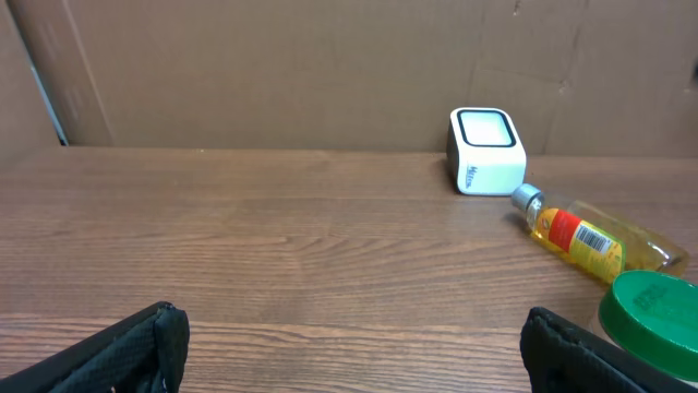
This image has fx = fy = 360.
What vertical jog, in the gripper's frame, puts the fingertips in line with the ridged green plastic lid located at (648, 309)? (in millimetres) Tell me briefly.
The gripper should go 82 mm down.
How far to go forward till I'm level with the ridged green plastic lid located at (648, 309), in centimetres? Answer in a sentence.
Ignoring sideways offset, the ridged green plastic lid located at (648, 309) is ahead of the fingertips along the gripper's axis by 9.0 cm.
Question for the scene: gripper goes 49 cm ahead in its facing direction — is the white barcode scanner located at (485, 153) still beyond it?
No
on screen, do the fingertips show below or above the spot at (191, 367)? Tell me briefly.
In the image, the fingertips are above the spot at (191, 367).
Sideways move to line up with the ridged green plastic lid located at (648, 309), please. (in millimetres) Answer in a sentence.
The left/right gap between the gripper fingers and the ridged green plastic lid located at (648, 309) measures 181 mm to the right.
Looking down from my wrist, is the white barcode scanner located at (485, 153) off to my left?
No
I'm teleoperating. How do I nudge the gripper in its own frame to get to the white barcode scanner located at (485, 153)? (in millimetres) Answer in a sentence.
It's 181 mm to the right, 83 mm down and 379 mm forward.
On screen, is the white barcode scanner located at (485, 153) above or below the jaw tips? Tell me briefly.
In the camera image, the white barcode scanner located at (485, 153) is above the jaw tips.
